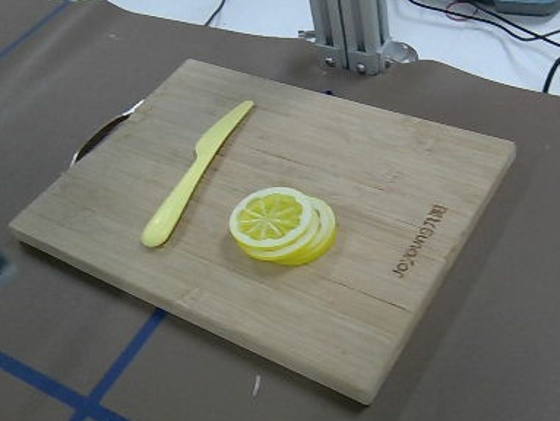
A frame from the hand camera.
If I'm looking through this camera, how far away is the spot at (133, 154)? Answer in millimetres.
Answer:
585 millimetres
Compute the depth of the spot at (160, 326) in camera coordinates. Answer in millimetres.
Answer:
472 millimetres
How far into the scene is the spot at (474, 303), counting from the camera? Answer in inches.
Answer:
17.0 inches
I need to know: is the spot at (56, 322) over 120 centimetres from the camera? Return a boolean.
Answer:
false
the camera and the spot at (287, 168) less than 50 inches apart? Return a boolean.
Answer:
true
